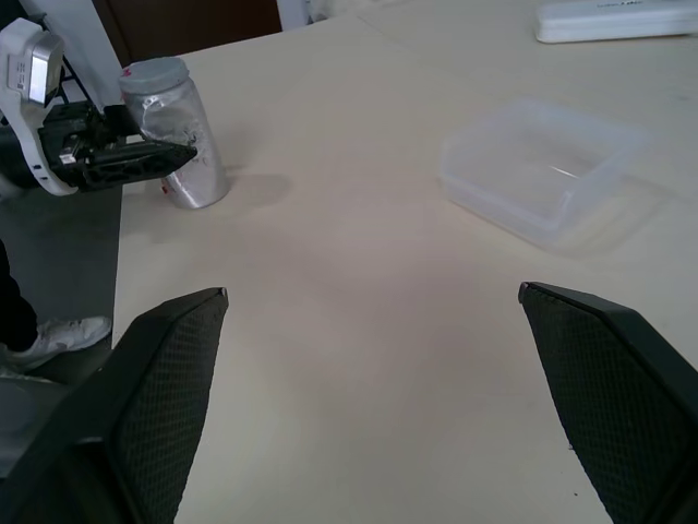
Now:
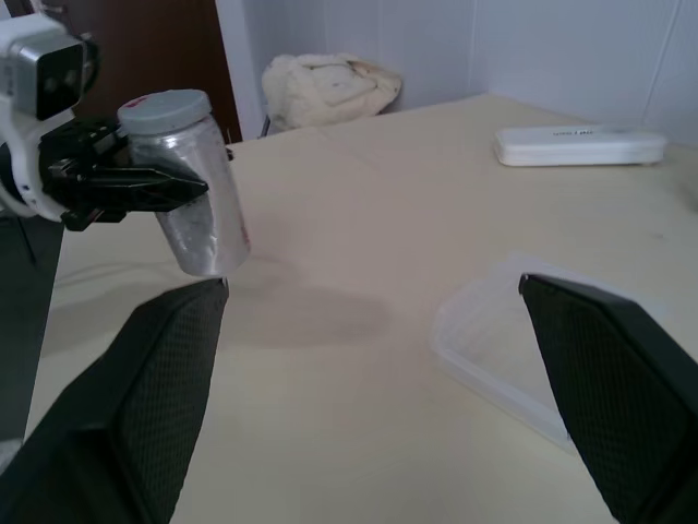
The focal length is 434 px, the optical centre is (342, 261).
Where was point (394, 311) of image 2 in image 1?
[411, 162]
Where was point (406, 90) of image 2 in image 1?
out of view
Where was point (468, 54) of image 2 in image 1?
out of view
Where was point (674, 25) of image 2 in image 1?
out of view
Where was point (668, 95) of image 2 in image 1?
out of view
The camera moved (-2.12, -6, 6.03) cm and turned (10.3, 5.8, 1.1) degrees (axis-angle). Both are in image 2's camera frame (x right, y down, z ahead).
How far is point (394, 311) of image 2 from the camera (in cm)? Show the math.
In image 1: (411, 162)
Lens distortion: small
Corrected for the turn = (411, 162) rotated by (-10.3, -5.8, -1.1) degrees = (364, 241)
Disparity in y = 241 − 311 = -70 px
Pixels from centre = 241 − 261 = -20 px
Depth = (focal length × move down − pixels from centre × move ahead) / disparity = (434 × (-6) − (-20) × 6.03) / (-70) = (-2604 − (-120.6)) / (-70) = -2483.4 / (-70) = 35.5 cm
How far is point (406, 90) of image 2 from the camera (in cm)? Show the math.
In image 1: out of view, so can't triangulate
Depth ≈ 108.5 cm
